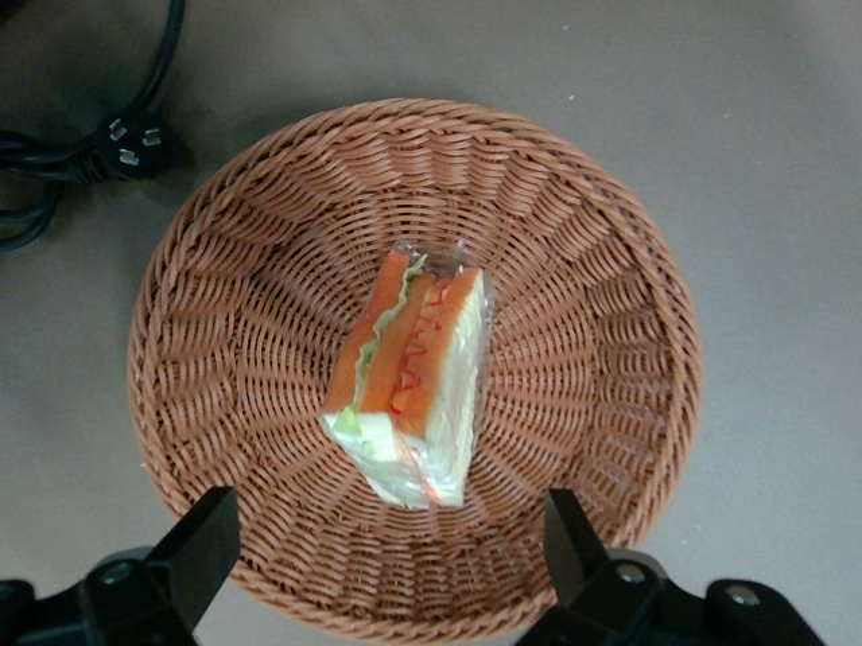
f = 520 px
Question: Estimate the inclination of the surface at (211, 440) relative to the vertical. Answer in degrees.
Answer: 33°

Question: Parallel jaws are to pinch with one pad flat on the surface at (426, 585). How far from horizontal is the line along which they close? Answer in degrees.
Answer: 30°

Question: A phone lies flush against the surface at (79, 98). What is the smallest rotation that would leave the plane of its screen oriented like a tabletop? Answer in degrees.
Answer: 0°

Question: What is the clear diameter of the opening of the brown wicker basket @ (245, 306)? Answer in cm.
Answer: 27.2 centimetres

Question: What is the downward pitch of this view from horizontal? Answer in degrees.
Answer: 79°

